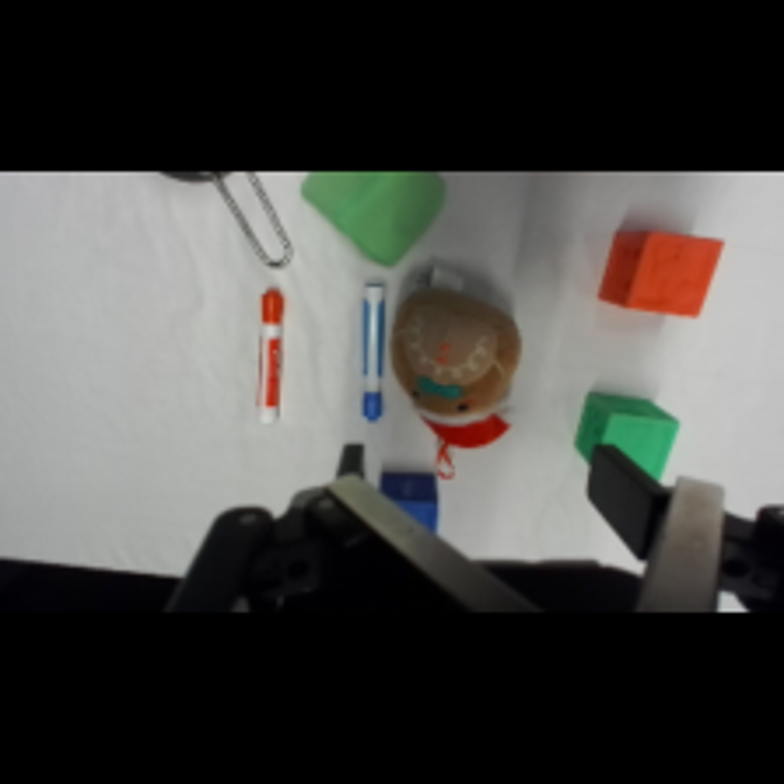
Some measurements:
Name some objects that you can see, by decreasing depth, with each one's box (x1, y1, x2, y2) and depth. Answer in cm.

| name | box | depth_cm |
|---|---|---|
| blue cube | [382, 472, 438, 532] | 38.8 |
| red marker | [256, 290, 284, 424] | 37.7 |
| blue marker | [364, 284, 385, 424] | 35.2 |
| green cube | [578, 392, 679, 480] | 33.4 |
| light green object | [301, 172, 444, 266] | 31.4 |
| red cube | [598, 231, 724, 318] | 30.2 |
| brown plush toy | [392, 290, 522, 480] | 30.0 |

